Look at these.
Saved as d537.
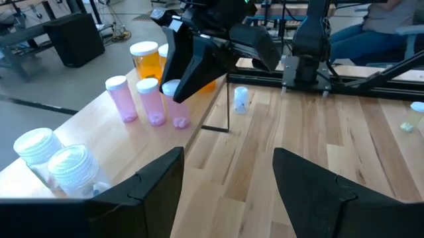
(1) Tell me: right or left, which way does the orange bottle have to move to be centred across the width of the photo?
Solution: right
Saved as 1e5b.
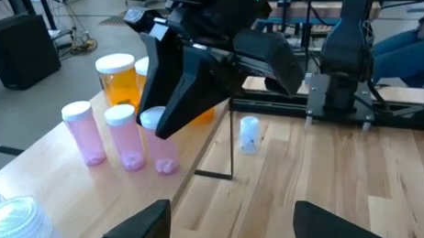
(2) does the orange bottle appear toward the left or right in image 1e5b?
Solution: left
